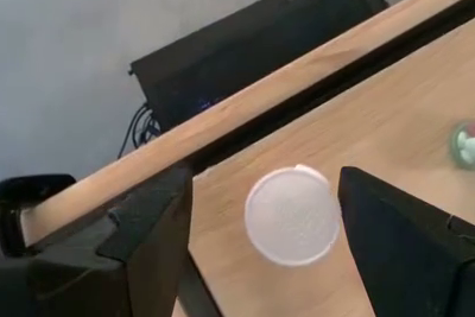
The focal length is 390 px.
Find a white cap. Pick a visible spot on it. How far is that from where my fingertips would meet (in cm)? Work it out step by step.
Where the fingertips would meet: at (273, 185), depth ≈ 11.0 cm
White cap: at (293, 213), depth ≈ 15.9 cm
Ahead = object depth - fingertip depth = 15.9 - 11.0 = 4.9 cm
Right of the fingertips ≈ 1.3 cm
Down from the fingertips ≈ 2.0 cm
Straight-line distance = √(ahead² + right² + down²) = √(4.9² + 1.3² + 2.0²) = 5.4 cm
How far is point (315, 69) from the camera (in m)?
0.314
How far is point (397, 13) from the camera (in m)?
0.318
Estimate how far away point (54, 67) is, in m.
1.159
